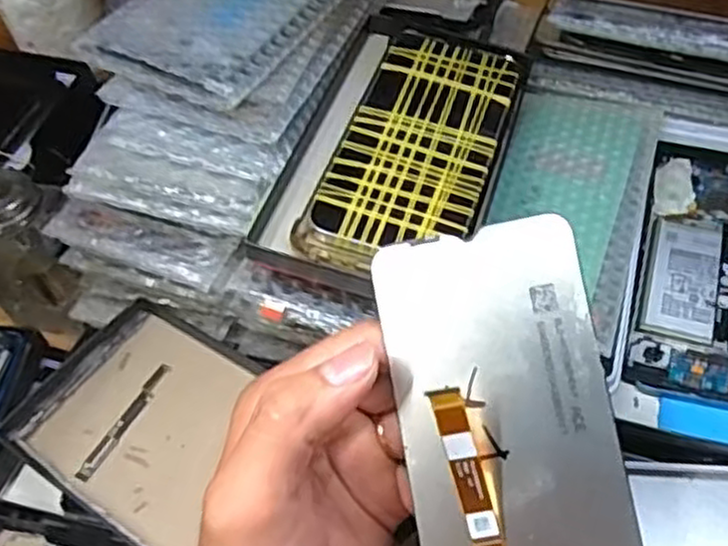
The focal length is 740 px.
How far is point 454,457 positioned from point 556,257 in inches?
2.92

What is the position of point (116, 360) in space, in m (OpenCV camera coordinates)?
(-0.128, 0.046, 0.415)

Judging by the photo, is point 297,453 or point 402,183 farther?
point 402,183

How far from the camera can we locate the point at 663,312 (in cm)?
37.3

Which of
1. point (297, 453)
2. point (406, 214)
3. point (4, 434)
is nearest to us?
point (297, 453)

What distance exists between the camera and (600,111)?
1.364ft

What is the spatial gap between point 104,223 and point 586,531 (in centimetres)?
27.6

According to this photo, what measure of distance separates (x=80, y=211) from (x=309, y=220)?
4.99 inches

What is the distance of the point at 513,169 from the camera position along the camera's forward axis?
402 mm

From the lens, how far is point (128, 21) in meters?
0.356

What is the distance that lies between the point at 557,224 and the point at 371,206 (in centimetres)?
11.5

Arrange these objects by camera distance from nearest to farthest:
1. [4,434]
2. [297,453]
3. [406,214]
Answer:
1. [297,453]
2. [406,214]
3. [4,434]

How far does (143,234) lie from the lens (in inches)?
15.25

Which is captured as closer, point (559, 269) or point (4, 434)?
point (559, 269)

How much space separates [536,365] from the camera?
0.801 ft

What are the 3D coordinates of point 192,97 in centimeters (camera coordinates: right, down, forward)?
(-7.5, -8.0, 34.7)

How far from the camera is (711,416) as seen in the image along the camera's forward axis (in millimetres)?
351

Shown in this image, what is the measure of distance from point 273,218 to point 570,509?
0.614 ft

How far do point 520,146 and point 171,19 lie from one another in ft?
0.627

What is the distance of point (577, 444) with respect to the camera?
9.48 inches

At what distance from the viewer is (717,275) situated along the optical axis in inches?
14.96

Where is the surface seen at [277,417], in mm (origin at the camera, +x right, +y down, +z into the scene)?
(-24, 42, 223)

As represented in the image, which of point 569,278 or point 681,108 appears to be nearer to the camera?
point 569,278
